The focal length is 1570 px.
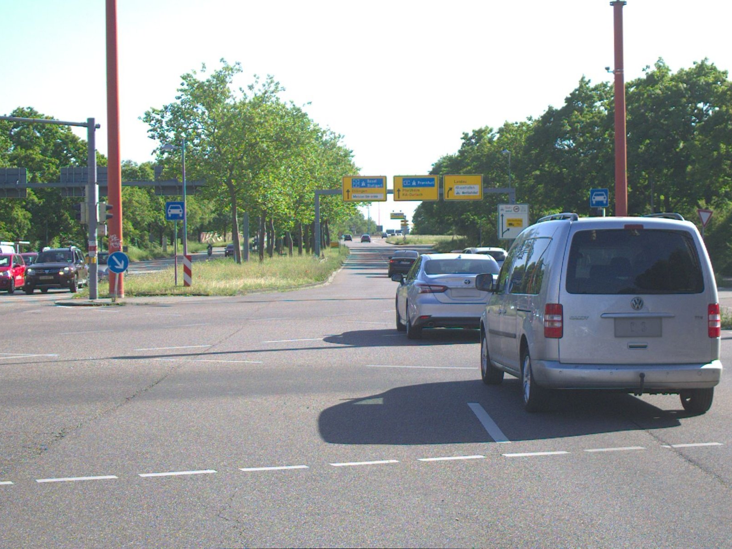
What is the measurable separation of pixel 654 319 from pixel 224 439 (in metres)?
3.83

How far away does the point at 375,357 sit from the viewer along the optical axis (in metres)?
22.0

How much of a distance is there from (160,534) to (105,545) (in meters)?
0.53

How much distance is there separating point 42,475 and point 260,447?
1.90 meters

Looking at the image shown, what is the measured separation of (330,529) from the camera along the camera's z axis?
349 inches

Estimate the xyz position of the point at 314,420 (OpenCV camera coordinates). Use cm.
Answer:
(-47, 130, 1409)

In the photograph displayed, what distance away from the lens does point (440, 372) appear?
19.4 metres

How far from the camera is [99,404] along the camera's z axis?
15379 millimetres

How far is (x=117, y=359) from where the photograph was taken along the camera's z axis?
21096 mm

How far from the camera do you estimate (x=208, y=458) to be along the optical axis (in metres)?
11.6

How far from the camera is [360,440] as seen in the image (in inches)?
504

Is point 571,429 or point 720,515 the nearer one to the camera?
point 720,515

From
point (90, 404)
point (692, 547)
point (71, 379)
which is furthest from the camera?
point (71, 379)

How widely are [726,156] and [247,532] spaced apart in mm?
67697

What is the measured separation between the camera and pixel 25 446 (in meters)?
12.3

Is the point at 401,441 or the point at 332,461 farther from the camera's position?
the point at 401,441

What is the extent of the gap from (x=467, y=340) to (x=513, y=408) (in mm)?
10629

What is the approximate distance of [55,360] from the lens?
68.9 ft

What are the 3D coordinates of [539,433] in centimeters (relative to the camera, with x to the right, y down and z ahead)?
(148, 135, 1337)

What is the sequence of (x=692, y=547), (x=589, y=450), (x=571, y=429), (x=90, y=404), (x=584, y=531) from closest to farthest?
1. (x=692, y=547)
2. (x=584, y=531)
3. (x=589, y=450)
4. (x=571, y=429)
5. (x=90, y=404)

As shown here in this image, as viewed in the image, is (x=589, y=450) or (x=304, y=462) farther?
(x=589, y=450)

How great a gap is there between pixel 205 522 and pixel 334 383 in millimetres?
8856

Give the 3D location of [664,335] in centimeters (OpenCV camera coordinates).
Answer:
(257, 52, 1355)
